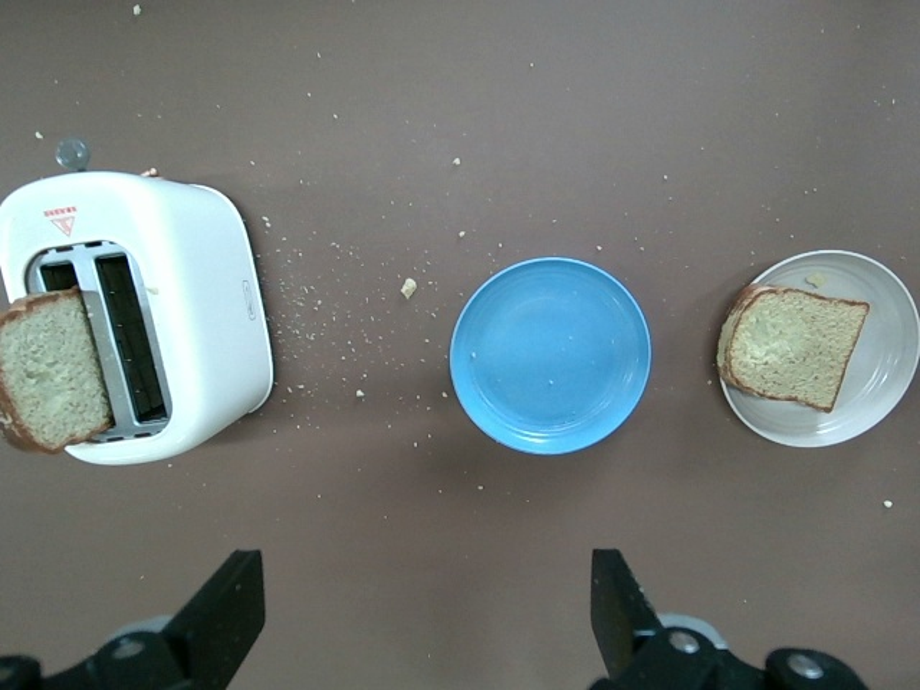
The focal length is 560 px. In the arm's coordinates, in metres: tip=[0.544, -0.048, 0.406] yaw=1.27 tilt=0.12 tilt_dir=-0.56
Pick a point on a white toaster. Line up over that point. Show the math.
White toaster: at (204, 319)
Where the gripper would land: (466, 332)
Gap right in the picture: about -0.202 m
Gap up in the picture: about 0.034 m
Picture right, in the arm's axes = (cos(yaw), sin(yaw)) = (cos(1.27), sin(1.27)) = (0.296, 0.955)
Picture up, in the arm's axes = (-sin(yaw), cos(yaw)) = (-0.955, 0.296)
Move = gap right * picture right + gap up * picture up = -0.202 * (0.296, 0.955) + 0.034 * (-0.955, 0.296) = (-0.092, -0.183) m
Goal = tip + move = (0.544, -0.048) + (-0.092, -0.183) = (0.452, -0.231) m
Distance to move = sqrt((-0.092)^2 + (-0.183)^2) = 0.205 m
Lined up before the move (within 0.02 m)? 0.205 >= 0.02, so no
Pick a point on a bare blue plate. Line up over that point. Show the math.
Bare blue plate: at (551, 355)
Where the gripper would land: (466, 332)
Gap right in the picture: about 0.085 m
Gap up in the picture: about -0.027 m
Picture right, in the arm's axes = (cos(yaw), sin(yaw)) = (cos(1.27), sin(1.27)) = (0.296, 0.955)
Picture up, in the arm's axes = (-sin(yaw), cos(yaw)) = (-0.955, 0.296)
Move = gap right * picture right + gap up * picture up = 0.085 * (0.296, 0.955) + (-0.027) * (-0.955, 0.296) = (0.051, 0.073) m
Goal = tip + move = (0.544, -0.048) + (0.051, 0.073) = (0.595, 0.025) m
Distance to move = sqrt(0.051^2 + 0.073^2) = 0.089 m
Lined up before the move (within 0.02 m)? 0.089 >= 0.02, so no
